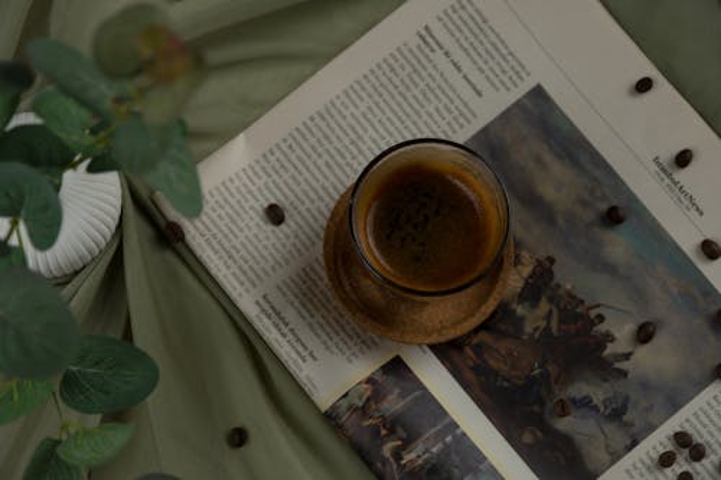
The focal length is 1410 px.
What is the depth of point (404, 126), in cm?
75.6
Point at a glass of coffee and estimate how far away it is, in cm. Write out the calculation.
Pixel: (428, 218)
Endpoints: (351, 198), (506, 237)
Size in pixels = √((506 - 351)² + (237 - 198)²) = 160 px
Actual size ≈ 8.3 cm
Depth = focal length × actual size / size in pixels = 1410 × 8.3 / 160 = 73.1 cm
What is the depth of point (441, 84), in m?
0.756
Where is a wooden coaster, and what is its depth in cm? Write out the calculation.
Pixel: (401, 304)
Endpoints: (325, 264), (485, 319)
Size in pixels = √((485 - 325)² + (319 - 264)²) = 169 px
Actual size ≈ 8.7 cm
Depth = focal length × actual size / size in pixels = 1410 × 8.7 / 169 = 72.6 cm
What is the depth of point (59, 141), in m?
0.564
